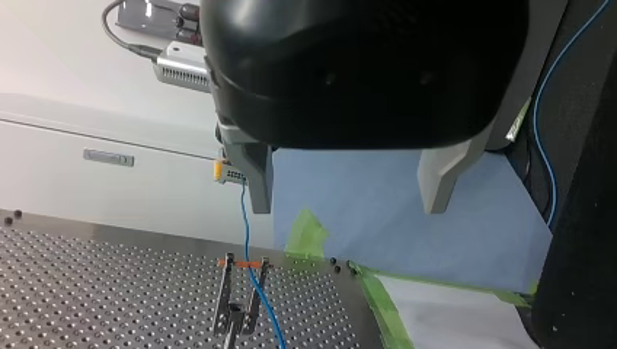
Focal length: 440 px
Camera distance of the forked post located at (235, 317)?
The depth of the forked post located at (235, 317) is 33.3 centimetres.
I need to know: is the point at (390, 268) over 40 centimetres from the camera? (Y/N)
Y.
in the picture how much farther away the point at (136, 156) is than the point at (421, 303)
Seen from the camera, the point at (136, 156) lies further off than the point at (421, 303) by about 40.2 centimetres.
